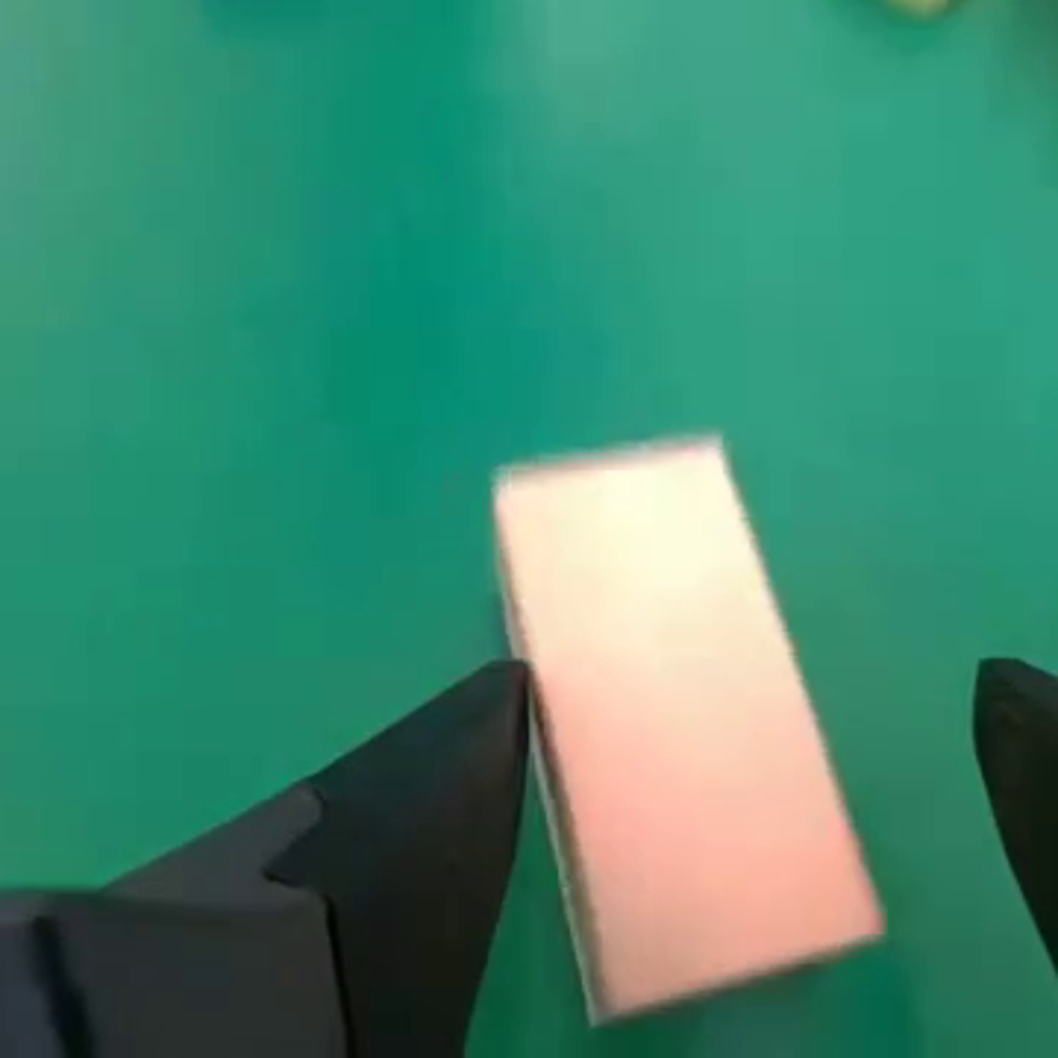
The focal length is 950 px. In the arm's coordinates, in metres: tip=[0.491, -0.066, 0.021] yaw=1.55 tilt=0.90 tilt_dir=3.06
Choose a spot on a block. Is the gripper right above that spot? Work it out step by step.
Block: pixel (683, 706)
Where the gripper would land: (745, 697)
Gap right in the picture ≈ -0.008 m
Gap up in the picture ≈ -0.005 m
Picture right, in the arm's axes = (cos(yaw), sin(yaw)) = (cos(1.55), sin(1.55)) = (0.021, 1.000)
Picture up, in the arm's axes = (-sin(yaw), cos(yaw)) = (-1.000, 0.021)
Move = gap right · picture right + gap up · picture up = -0.008 · (0.021, 1.000) + (-0.005) · (-1.000, 0.021) = (0.005, -0.008) m
Target = tip + move = (0.491, -0.066) + (0.005, -0.008) = (0.496, -0.074) m
Length of the move = √(0.005² + (-0.008)²) = 0.009 m
Lined up (within 0.02 m)? 0.009 < 0.02, so yes
